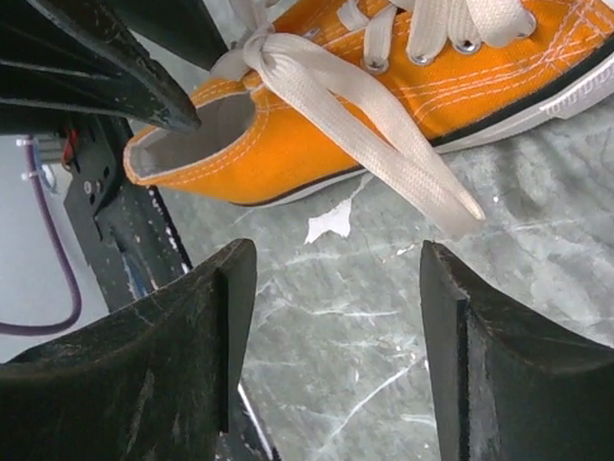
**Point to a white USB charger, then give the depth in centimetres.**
Not in this picture

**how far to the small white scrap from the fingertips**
Around 12.3 centimeters

